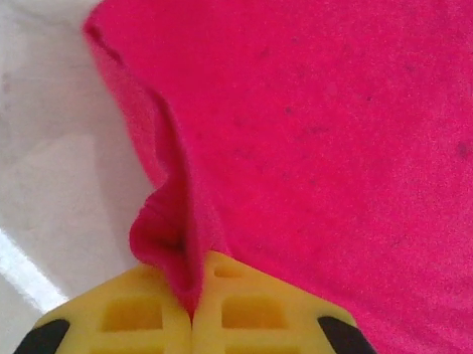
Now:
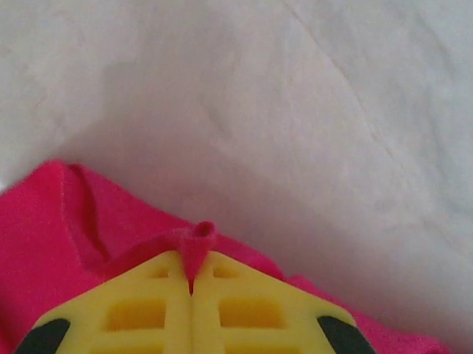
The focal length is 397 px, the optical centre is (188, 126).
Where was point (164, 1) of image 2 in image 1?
out of view
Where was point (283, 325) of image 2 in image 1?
on the gripper
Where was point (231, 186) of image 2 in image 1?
[383, 12]
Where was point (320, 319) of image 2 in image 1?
on the gripper
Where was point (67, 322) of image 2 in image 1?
on the gripper
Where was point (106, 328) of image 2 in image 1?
on the gripper
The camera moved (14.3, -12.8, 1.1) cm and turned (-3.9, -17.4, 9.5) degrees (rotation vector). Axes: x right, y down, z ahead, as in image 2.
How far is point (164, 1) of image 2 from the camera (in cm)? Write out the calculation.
Match in image 1: out of view, so can't triangulate
Depth by eye ≈ 14.7 cm
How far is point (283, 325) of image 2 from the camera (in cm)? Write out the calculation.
Match in image 1: it moves with the camera, so can't triangulate
Depth by eye ≈ 6.5 cm
